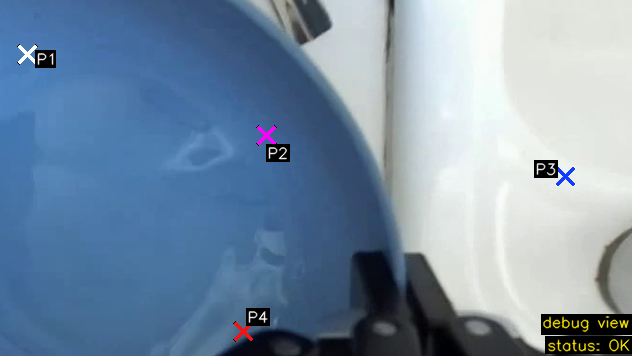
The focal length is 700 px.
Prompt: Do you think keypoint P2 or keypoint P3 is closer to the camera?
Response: keypoint P2

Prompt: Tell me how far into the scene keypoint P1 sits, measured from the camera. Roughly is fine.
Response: Roughly 0.18 meters from the viewpoint.

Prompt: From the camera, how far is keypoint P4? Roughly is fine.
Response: Approximately 0.20 meters.

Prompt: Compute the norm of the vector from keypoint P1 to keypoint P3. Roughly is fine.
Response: Roughly 0.22 meters.

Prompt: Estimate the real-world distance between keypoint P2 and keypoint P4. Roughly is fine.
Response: I'd say 0.06 meters.

